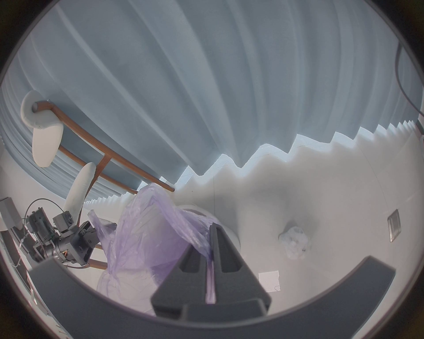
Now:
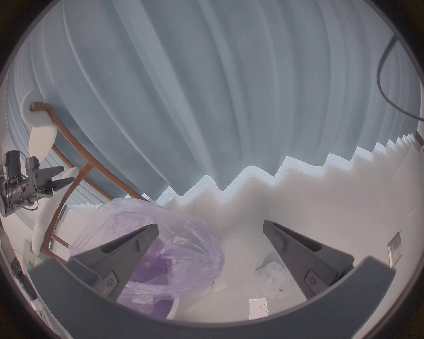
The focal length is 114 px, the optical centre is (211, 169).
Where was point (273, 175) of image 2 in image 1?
[287, 152]
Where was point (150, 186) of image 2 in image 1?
[169, 169]
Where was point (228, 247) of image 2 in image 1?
[250, 218]
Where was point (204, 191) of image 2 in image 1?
[221, 169]
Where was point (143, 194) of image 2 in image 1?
[160, 177]
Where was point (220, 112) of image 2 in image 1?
[243, 95]
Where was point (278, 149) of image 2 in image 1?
[293, 128]
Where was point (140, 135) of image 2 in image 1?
[163, 119]
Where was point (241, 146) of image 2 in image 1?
[258, 125]
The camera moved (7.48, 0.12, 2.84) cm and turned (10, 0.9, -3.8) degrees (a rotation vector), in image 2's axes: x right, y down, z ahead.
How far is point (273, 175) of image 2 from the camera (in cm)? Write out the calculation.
In image 1: (287, 152)
Lens distortion: too large to triangulate
Estimated depth ≈ 42.8 cm
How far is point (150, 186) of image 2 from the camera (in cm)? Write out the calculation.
In image 1: (169, 169)
Lens distortion: too large to triangulate
Estimated depth ≈ 52.6 cm
